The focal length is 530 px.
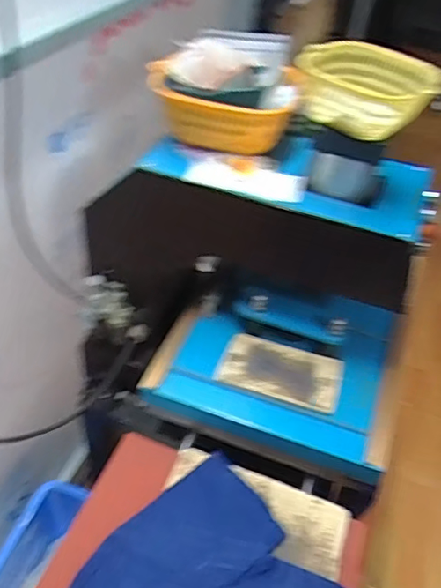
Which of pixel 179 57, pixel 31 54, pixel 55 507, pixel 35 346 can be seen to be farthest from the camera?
pixel 55 507

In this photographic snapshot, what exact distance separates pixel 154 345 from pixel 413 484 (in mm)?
1040

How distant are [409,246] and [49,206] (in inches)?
26.19

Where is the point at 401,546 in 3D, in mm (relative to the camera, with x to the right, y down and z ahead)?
(523, 725, 1472)

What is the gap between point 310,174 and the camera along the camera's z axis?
33.25 inches

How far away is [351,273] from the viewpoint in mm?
820

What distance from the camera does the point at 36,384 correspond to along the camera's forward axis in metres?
1.048

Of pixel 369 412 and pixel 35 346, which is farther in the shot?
pixel 35 346

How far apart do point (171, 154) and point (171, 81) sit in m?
0.105

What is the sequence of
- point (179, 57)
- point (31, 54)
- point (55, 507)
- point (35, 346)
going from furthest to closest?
point (55, 507)
point (35, 346)
point (179, 57)
point (31, 54)

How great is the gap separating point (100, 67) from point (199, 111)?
0.875 ft

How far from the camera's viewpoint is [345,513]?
2.516ft

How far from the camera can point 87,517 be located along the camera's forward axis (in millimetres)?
791

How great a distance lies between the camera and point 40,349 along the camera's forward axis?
1.043 m

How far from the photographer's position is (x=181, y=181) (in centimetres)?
82.9

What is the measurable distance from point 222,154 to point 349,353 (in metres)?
0.397

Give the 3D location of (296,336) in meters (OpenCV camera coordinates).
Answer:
(0.134, 0.076, 0.936)

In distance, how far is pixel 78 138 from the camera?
1.029 metres

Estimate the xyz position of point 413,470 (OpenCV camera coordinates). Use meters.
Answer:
(0.610, 0.557, 1.640)

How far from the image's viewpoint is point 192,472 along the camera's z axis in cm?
79.8

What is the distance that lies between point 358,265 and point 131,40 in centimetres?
66.2

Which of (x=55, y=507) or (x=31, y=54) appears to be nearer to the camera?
(x=31, y=54)

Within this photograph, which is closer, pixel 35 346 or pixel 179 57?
pixel 179 57
